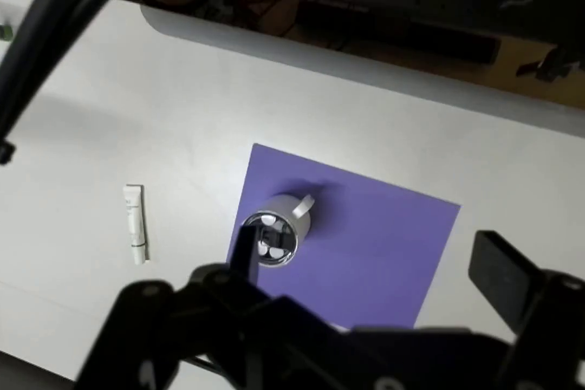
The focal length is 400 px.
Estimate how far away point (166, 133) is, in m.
0.658
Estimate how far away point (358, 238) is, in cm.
62.5
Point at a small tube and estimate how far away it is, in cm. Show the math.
Pixel: (132, 190)
Endpoints: (132, 185), (137, 264)
Size in the image = sqrt((137 - 132)^2 + (264 - 185)^2) = 79 px
Real size ≈ 14.2 cm
Distance from the camera = focal length * real size / size in the image = 400 * 14.2 / 79 = 71.9 cm
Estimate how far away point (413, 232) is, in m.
0.603
